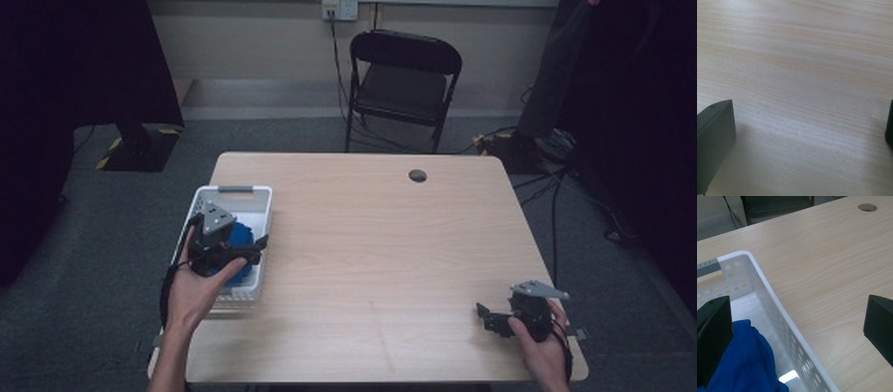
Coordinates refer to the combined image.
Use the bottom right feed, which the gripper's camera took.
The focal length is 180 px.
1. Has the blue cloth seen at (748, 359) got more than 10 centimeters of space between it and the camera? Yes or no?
Yes.
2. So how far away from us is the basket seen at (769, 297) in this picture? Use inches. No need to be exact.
Roughly 8 inches.
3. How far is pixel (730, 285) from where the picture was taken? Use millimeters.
Roughly 271 millimeters.
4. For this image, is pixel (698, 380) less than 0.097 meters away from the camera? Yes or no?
Yes.
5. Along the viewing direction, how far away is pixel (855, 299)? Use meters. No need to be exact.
Roughly 0.29 meters.
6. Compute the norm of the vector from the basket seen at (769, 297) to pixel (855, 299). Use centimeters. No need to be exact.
Roughly 15 centimeters.
